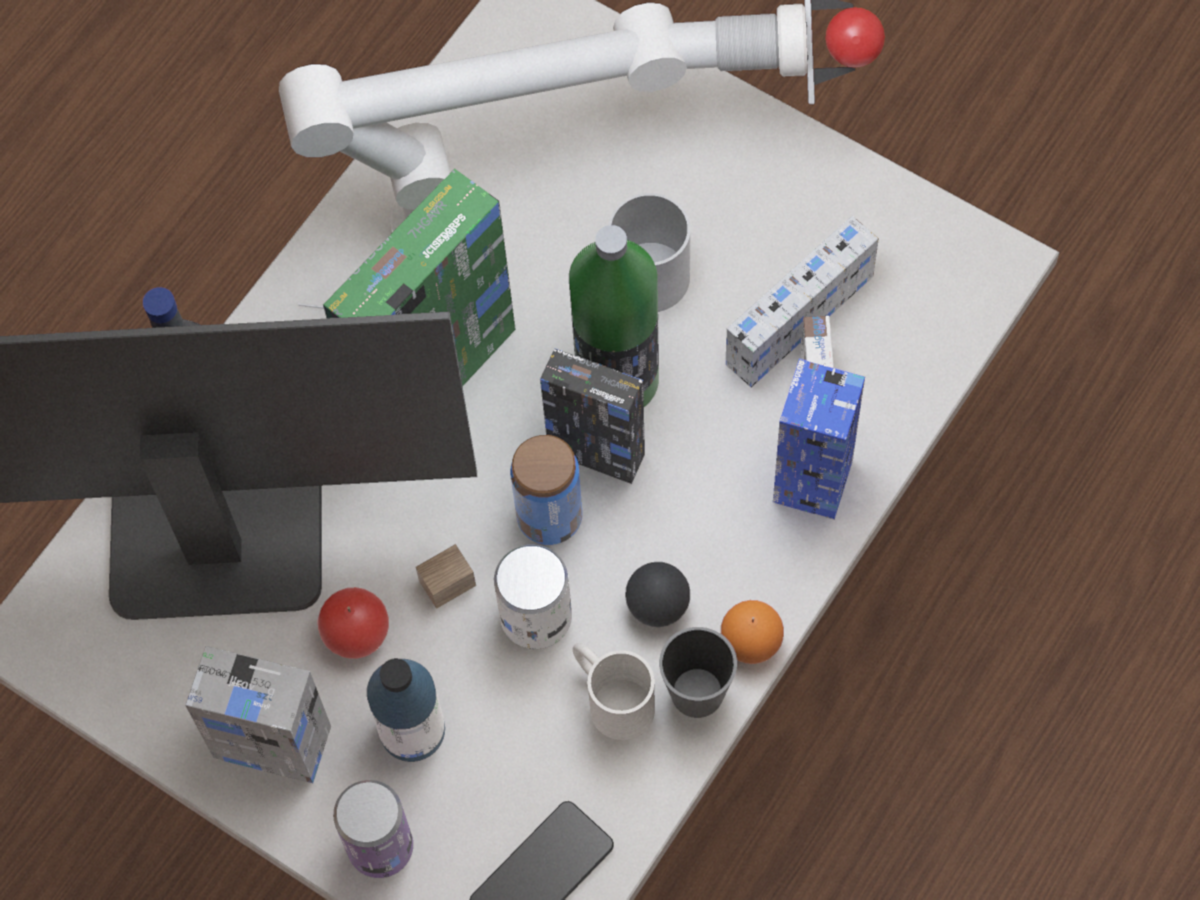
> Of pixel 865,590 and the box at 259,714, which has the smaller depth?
box at 259,714
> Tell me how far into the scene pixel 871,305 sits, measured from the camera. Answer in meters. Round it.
2.8
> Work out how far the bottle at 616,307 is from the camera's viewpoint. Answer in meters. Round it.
2.6
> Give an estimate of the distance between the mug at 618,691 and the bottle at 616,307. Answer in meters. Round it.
0.4
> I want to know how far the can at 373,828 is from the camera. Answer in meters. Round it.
2.5
